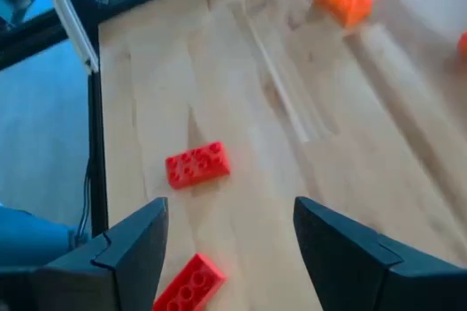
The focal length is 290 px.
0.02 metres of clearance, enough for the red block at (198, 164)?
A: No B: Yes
A
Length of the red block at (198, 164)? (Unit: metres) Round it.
0.06 metres
